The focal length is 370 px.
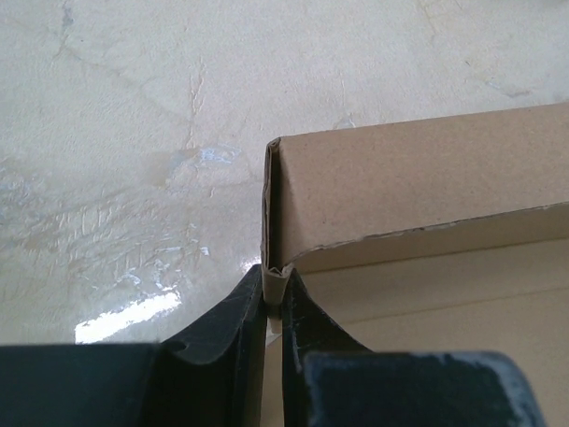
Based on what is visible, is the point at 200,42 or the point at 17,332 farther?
the point at 200,42

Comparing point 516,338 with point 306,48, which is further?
point 306,48

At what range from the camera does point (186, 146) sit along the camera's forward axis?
218 millimetres

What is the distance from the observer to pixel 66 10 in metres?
0.235

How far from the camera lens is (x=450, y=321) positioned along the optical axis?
20.0 cm

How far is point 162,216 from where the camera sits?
0.207 meters

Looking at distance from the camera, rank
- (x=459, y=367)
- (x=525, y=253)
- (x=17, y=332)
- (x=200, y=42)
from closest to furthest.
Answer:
(x=459, y=367), (x=17, y=332), (x=525, y=253), (x=200, y=42)

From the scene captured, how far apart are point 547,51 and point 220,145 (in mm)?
240

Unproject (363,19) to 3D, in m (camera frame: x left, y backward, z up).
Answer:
(-0.055, -0.249, 0.134)

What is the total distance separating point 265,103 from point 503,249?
0.169 meters

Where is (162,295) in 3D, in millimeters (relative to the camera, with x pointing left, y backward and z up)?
(66, -197, -44)

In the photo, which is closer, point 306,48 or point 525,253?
point 525,253

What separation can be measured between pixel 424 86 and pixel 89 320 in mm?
246

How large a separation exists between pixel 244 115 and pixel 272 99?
0.068 feet

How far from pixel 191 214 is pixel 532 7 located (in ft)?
0.938

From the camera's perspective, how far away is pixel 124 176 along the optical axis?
0.694 ft

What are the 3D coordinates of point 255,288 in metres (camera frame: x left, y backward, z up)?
(0.009, -0.116, -0.024)

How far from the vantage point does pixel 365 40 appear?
0.803ft

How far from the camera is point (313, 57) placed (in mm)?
239

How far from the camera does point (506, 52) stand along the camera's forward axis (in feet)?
0.821

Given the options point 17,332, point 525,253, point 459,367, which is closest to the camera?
point 459,367

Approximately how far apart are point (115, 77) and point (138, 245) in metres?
0.107

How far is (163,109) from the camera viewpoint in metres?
0.223
